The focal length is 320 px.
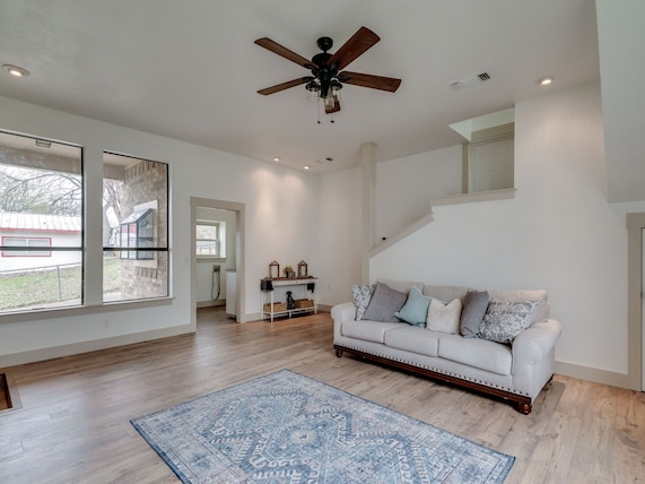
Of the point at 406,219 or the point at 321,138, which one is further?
the point at 406,219

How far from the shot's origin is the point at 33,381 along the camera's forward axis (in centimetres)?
339

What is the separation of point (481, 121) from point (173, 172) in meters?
4.93

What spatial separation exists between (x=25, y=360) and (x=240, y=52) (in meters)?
4.31

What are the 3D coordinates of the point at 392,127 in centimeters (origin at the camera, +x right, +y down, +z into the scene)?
(101, -164, 449)

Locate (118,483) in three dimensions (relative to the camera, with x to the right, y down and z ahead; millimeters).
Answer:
(-1189, 1408, 1892)

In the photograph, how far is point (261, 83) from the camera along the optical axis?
3319 mm

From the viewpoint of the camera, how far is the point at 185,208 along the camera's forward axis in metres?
5.25

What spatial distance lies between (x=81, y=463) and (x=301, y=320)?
14.1 ft

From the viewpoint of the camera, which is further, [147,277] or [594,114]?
[147,277]

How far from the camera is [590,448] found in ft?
7.02

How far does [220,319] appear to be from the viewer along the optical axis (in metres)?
6.32

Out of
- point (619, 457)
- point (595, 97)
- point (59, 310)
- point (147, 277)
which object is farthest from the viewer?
point (147, 277)

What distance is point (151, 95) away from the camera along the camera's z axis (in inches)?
143

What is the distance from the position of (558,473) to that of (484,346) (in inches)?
42.6

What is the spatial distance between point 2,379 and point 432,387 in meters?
4.57

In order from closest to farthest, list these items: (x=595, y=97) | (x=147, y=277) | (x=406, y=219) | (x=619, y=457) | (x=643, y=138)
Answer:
(x=619, y=457) < (x=643, y=138) < (x=595, y=97) < (x=147, y=277) < (x=406, y=219)

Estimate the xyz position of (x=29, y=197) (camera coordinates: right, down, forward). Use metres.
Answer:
(-3.62, -0.55, 4.05)

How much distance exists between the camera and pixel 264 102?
374 centimetres

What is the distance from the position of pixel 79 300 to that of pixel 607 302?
6299 mm

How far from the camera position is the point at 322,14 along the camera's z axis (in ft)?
7.66

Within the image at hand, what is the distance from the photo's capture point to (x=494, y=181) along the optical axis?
15.9 feet

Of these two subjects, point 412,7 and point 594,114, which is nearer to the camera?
point 412,7
